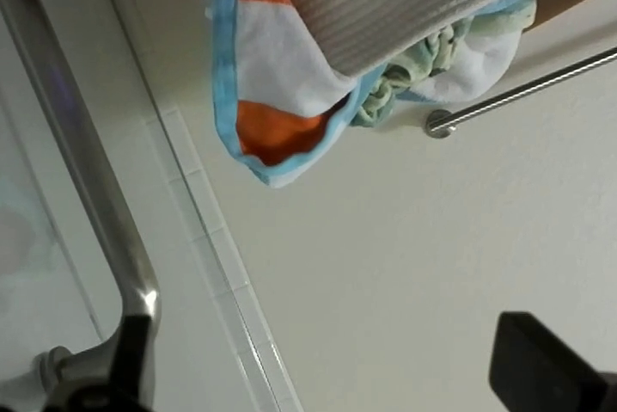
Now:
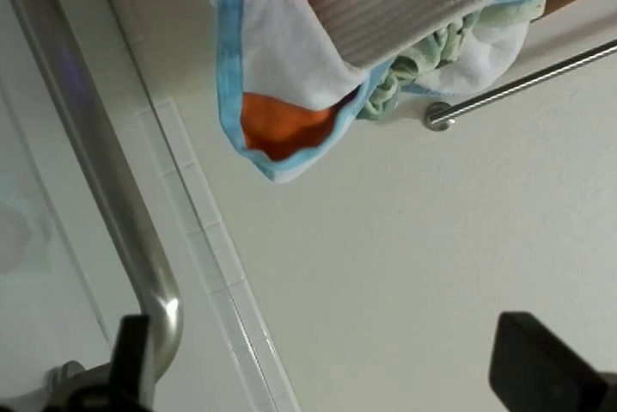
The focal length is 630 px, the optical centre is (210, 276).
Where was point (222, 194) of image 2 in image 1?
[227, 201]
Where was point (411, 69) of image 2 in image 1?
[404, 77]
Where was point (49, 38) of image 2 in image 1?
[38, 50]
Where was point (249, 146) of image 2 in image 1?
[244, 152]
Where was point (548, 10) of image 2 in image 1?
[539, 20]
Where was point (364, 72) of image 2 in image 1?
[354, 80]
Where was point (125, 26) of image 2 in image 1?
[132, 37]
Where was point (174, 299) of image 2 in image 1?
[152, 291]
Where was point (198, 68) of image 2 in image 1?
[203, 78]
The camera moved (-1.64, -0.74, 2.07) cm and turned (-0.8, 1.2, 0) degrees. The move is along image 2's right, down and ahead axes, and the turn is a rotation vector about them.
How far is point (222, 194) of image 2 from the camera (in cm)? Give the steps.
Match in image 1: (227, 201)
Lens distortion: small
With the camera's turn undone = (227, 201) rotated by (0.8, -1.2, 0) degrees = (214, 192)
Disparity in x = 214 − 222 = -8 px, too small to triangulate
Depth by eye ≈ 109.8 cm
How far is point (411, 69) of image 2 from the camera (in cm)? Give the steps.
Match in image 1: (404, 77)
Lens distortion: small
With the camera's turn undone = (404, 77) rotated by (0.8, -1.2, 0) degrees = (390, 69)
Disparity in x = 390 − 411 = -21 px
Pixels from centre = 390 − 210 = 180 px
Depth = (focal length × move right − pixels from centre × move ahead) / disparity = (630 × (-1.64) − 180 × 2.07) / (-21) = (-1033.2 − 372.6) / (-21) = -1405.8 / (-21) = 66.9 cm
